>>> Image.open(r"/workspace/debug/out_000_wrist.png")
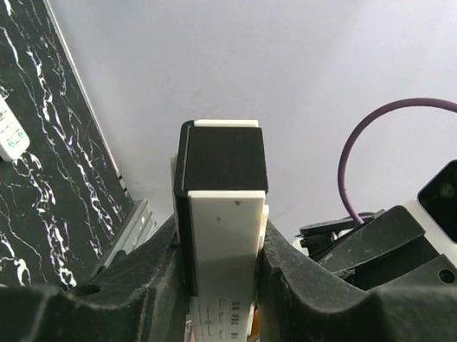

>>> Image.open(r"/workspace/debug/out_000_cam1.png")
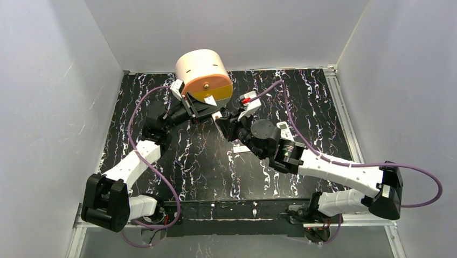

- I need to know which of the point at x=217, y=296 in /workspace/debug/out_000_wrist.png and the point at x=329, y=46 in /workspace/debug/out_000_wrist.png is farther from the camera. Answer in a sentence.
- Between the point at x=217, y=296 in /workspace/debug/out_000_wrist.png and the point at x=329, y=46 in /workspace/debug/out_000_wrist.png, the one lying at greater depth is the point at x=329, y=46 in /workspace/debug/out_000_wrist.png.
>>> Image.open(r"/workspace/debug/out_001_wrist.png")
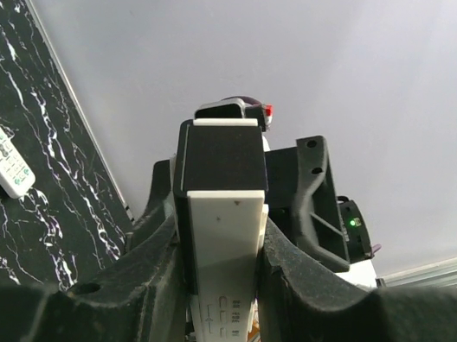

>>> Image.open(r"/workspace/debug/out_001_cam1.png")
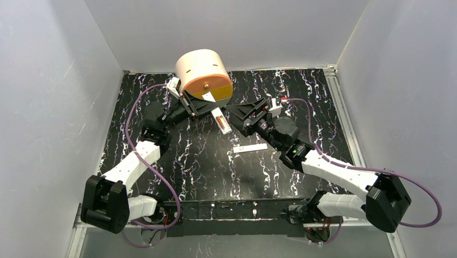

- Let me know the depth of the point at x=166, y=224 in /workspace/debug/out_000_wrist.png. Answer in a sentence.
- The camera is separated from the point at x=166, y=224 in /workspace/debug/out_000_wrist.png by 5.0 inches.
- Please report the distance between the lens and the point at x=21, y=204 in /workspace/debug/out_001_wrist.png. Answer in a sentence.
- The point at x=21, y=204 in /workspace/debug/out_001_wrist.png sits 19.3 inches from the camera.
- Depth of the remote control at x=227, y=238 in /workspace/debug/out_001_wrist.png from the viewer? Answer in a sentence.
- Relative to the camera, the remote control at x=227, y=238 in /workspace/debug/out_001_wrist.png sits at a depth of 3.9 inches.
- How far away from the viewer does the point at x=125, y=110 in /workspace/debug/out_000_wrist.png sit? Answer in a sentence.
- In camera coordinates, the point at x=125, y=110 in /workspace/debug/out_000_wrist.png has a depth of 30.8 inches.
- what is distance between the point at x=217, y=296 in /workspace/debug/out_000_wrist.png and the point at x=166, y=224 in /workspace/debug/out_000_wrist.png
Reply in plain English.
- Straight-line distance, the point at x=217, y=296 in /workspace/debug/out_000_wrist.png to the point at x=166, y=224 in /workspace/debug/out_000_wrist.png: 1.1 inches.
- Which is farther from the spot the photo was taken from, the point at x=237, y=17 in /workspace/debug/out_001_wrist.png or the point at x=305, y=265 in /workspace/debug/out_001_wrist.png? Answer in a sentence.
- Of the point at x=237, y=17 in /workspace/debug/out_001_wrist.png and the point at x=305, y=265 in /workspace/debug/out_001_wrist.png, the camera is farther from the point at x=237, y=17 in /workspace/debug/out_001_wrist.png.
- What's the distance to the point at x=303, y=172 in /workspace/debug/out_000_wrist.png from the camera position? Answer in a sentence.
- The scene depth at the point at x=303, y=172 in /workspace/debug/out_000_wrist.png is 31.9 inches.
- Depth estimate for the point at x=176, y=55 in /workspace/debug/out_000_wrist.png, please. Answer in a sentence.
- Measured from the camera, the point at x=176, y=55 in /workspace/debug/out_000_wrist.png is 28.8 inches away.
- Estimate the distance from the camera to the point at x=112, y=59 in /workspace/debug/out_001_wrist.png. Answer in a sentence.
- Relative to the camera, the point at x=112, y=59 in /workspace/debug/out_001_wrist.png sits at a depth of 29.4 inches.
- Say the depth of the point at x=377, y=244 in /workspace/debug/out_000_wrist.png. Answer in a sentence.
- Measured from the camera, the point at x=377, y=244 in /workspace/debug/out_000_wrist.png is 8.3 inches away.
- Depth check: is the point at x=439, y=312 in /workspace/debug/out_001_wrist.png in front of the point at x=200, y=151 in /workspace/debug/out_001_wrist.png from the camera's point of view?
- yes
